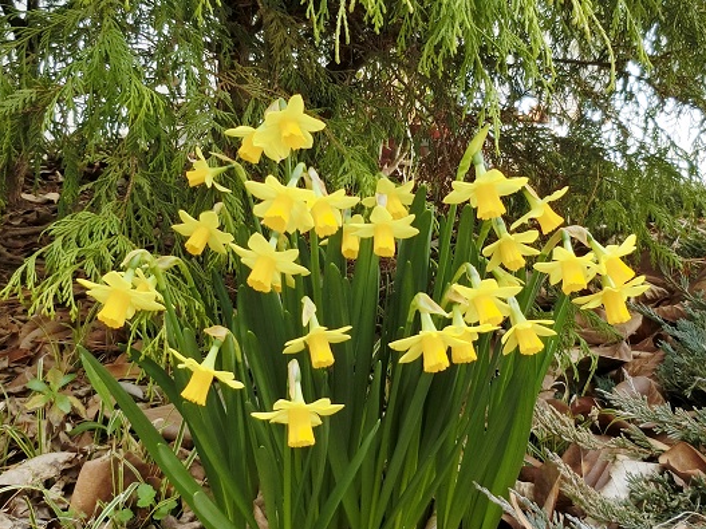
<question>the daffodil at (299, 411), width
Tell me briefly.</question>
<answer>5.7 cm, roughly.</answer>
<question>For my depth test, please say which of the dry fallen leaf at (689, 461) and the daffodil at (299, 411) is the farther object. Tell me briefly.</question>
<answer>the dry fallen leaf</answer>
